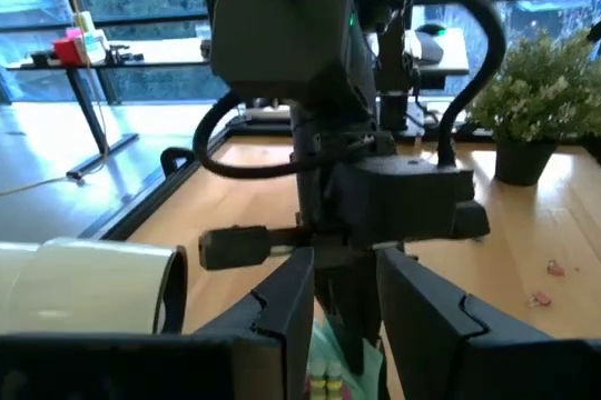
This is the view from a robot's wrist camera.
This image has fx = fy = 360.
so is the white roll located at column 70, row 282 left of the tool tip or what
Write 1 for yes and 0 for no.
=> 1
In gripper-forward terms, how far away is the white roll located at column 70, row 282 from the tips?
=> around 110 millimeters
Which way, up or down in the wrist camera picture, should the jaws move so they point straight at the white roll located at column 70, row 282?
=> down
